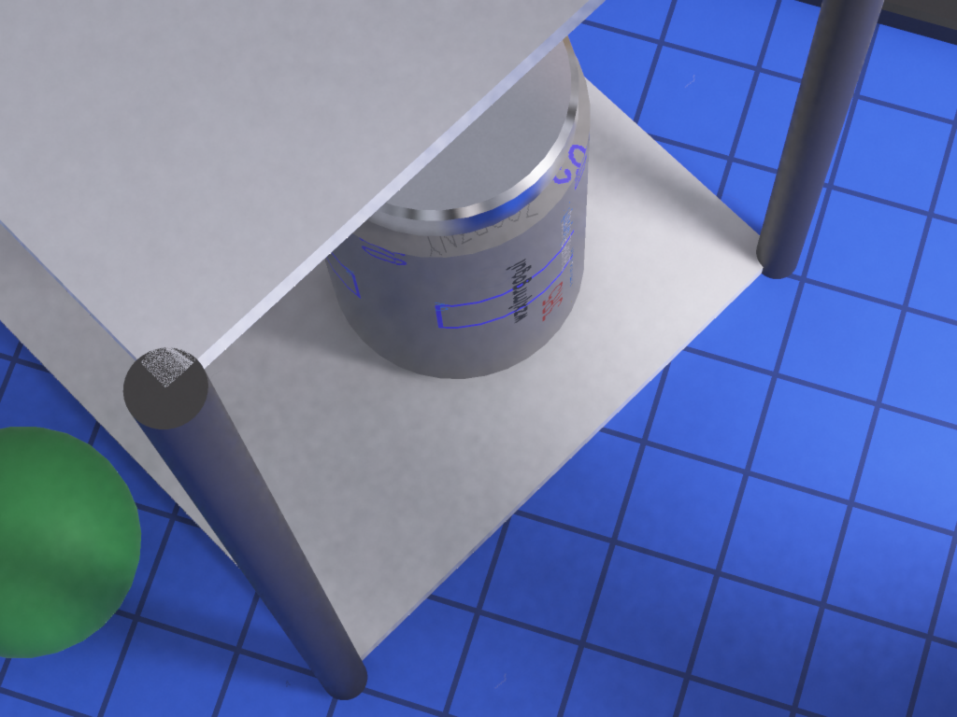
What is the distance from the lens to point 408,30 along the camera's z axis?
1.171 feet

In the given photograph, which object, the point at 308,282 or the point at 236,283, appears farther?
the point at 308,282

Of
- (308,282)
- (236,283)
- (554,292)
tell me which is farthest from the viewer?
(308,282)

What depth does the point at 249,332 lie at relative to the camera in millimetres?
660

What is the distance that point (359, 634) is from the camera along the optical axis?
63.1cm

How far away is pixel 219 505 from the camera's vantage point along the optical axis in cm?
38.9

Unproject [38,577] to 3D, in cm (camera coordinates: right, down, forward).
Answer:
(-12.0, 6.0, 58.4)

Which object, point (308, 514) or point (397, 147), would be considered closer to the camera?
point (397, 147)

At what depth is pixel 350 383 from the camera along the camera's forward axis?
654mm

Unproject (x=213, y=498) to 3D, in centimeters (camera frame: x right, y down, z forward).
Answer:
(-4.8, 2.5, 38.3)

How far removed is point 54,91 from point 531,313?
27.0 centimetres

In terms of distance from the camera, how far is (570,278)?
621mm

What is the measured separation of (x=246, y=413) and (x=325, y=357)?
0.030 metres

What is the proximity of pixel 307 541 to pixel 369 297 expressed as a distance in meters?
0.088

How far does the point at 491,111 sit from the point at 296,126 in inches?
7.27

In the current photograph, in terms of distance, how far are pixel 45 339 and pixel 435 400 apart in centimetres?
12.3

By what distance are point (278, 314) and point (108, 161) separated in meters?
0.310

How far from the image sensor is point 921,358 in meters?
0.657

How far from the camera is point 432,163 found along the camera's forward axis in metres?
0.529

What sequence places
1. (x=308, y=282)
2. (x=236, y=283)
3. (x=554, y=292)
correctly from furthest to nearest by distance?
(x=308, y=282) > (x=554, y=292) > (x=236, y=283)

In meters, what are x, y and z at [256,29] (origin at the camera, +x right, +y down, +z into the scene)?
(-0.037, -0.055, 0.358)

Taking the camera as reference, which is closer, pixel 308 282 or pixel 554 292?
pixel 554 292

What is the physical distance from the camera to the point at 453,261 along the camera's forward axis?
21.52 inches
